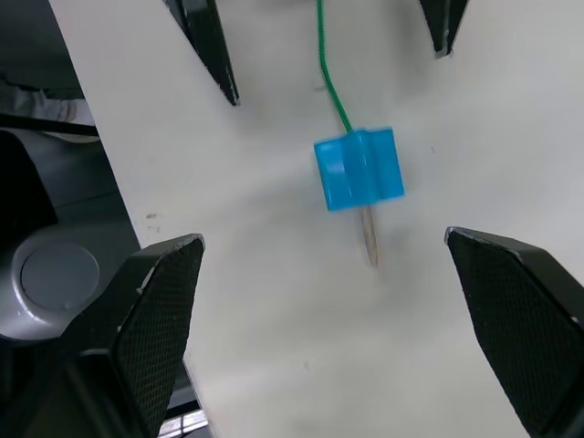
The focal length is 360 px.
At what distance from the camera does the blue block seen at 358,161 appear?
14.2 centimetres

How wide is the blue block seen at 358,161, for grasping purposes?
3.1 centimetres

